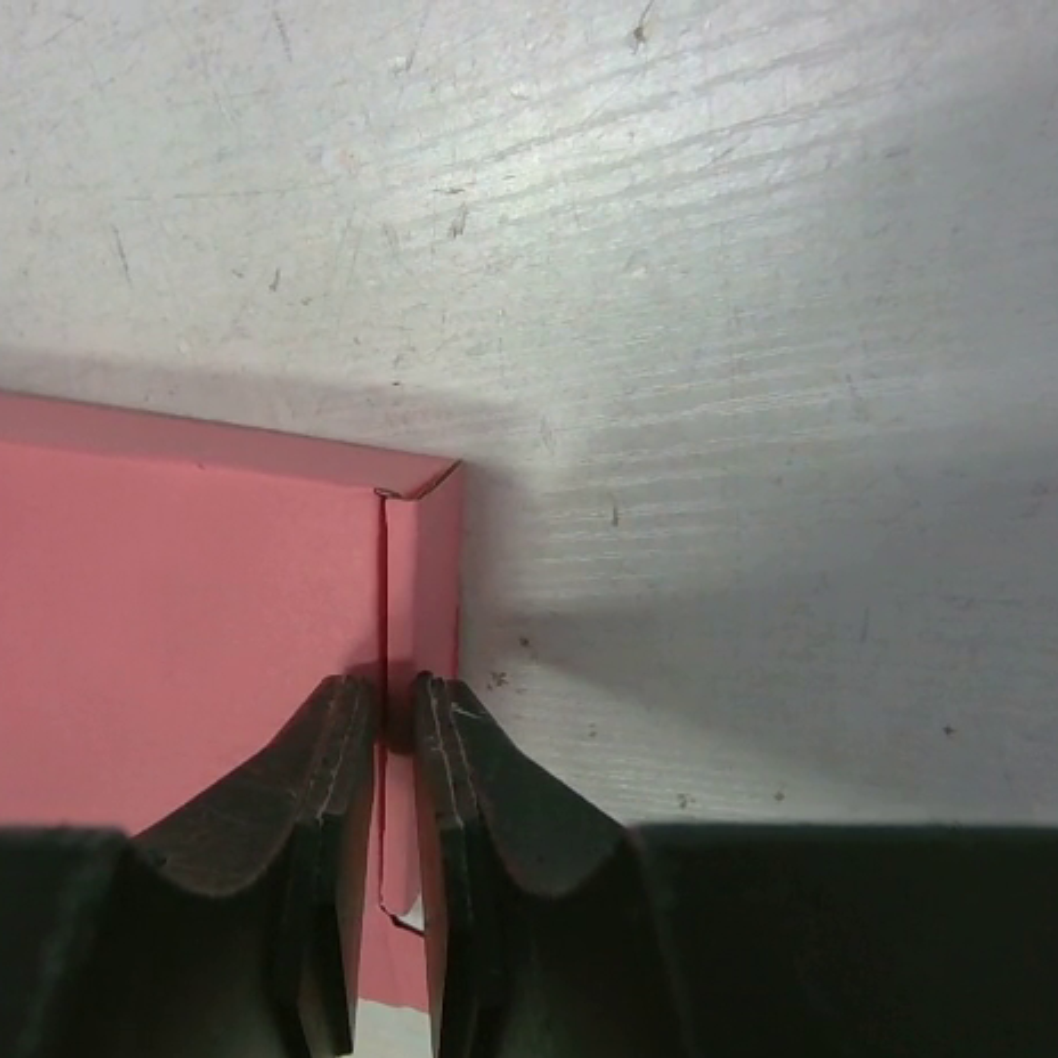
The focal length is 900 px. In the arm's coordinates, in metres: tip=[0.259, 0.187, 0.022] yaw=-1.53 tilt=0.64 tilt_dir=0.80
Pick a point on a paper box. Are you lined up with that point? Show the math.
Paper box: pixel (126, 587)
Spot straight below the gripper: (381, 657)
Gap right in the picture ≈ -0.048 m
Gap up in the picture ≈ 0.005 m
Picture right, in the arm's axes = (cos(yaw), sin(yaw)) = (cos(-1.53), sin(-1.53)) = (0.041, -0.999)
Picture up, in the arm's axes = (-sin(yaw), cos(yaw)) = (0.999, 0.041)
Move = gap right * picture right + gap up * picture up = -0.048 * (0.041, -0.999) + 0.005 * (0.999, 0.041) = (0.003, 0.048) m
New position = tip + move = (0.259, 0.187) + (0.003, 0.048) = (0.262, 0.235) m
Length of the move = sqrt(0.003^2 + 0.048^2) = 0.048 m
Lined up (within 0.02 m)? 0.048 >= 0.02, so no
